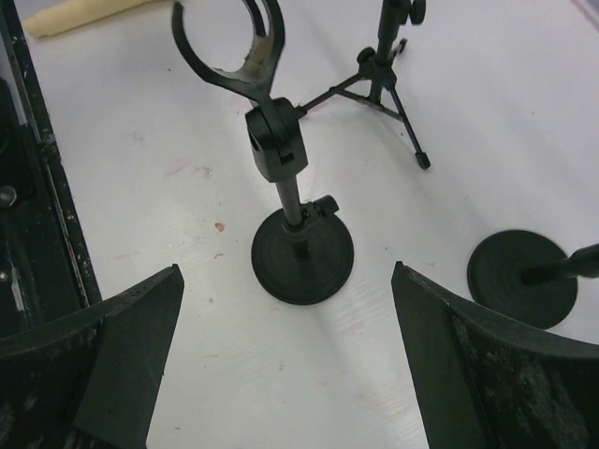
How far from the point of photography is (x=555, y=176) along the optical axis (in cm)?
42.6

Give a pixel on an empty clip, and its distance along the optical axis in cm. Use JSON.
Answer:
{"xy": [227, 42], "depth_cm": 50.5}

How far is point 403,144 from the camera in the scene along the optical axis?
0.449 m

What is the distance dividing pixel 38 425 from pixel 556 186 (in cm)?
50.2

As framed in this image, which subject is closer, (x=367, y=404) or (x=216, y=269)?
(x=367, y=404)

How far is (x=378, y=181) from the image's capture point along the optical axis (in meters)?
0.439

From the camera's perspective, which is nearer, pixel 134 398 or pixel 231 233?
pixel 134 398

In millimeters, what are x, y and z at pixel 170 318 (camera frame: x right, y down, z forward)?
(-49, 34, 136)

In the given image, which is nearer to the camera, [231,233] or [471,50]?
[231,233]

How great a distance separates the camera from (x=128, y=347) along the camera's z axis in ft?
0.336

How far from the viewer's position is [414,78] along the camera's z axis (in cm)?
47.2

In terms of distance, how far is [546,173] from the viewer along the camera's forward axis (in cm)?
42.8

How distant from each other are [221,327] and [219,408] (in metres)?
0.082

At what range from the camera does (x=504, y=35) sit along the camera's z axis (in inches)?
18.89

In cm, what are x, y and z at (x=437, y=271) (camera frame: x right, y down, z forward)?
(15.0, 5.0, 40.7)

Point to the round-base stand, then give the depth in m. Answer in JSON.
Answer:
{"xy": [301, 255], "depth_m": 0.410}

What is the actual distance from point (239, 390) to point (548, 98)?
0.505 metres

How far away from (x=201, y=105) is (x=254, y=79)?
382mm

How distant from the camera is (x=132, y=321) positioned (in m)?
0.105
